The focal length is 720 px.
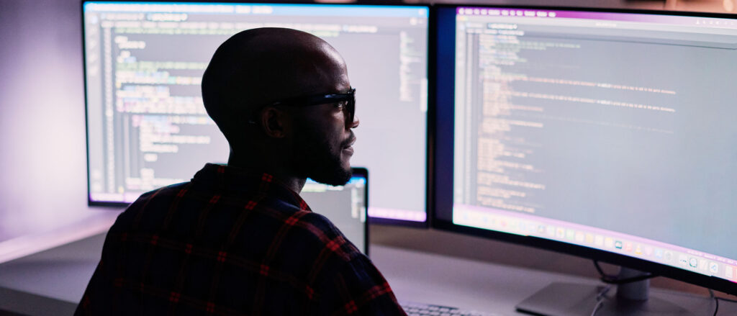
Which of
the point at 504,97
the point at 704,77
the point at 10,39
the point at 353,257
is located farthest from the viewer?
the point at 10,39

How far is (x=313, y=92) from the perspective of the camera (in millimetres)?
769

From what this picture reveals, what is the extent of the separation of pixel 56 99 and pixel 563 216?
1018 mm

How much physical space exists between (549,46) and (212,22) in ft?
1.98

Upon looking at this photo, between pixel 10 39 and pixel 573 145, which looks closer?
pixel 573 145

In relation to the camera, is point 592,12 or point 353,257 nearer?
point 353,257

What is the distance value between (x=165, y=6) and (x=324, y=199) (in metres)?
0.46

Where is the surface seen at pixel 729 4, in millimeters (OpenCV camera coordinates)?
(560, -238, 1118)

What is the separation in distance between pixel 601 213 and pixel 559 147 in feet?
0.38

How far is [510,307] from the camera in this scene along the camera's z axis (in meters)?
1.13

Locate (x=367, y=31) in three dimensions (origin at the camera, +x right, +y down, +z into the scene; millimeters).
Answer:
(-2, -222, 1265)

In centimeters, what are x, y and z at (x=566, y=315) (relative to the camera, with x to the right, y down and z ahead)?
(30, 23, 107)

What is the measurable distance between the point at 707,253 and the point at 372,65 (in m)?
0.62

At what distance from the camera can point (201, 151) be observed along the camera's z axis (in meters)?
1.35

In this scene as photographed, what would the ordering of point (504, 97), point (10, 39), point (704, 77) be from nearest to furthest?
1. point (704, 77)
2. point (504, 97)
3. point (10, 39)

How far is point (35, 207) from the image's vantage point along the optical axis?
1438mm

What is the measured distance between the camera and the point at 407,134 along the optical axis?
4.18 feet

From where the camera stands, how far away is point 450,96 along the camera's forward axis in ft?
3.93

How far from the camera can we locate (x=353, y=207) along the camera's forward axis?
49.4 inches

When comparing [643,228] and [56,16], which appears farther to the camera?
[56,16]

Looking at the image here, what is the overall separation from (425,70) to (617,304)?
0.49 meters

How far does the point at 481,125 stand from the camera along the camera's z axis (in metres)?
1.17

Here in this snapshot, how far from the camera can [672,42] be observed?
96 centimetres
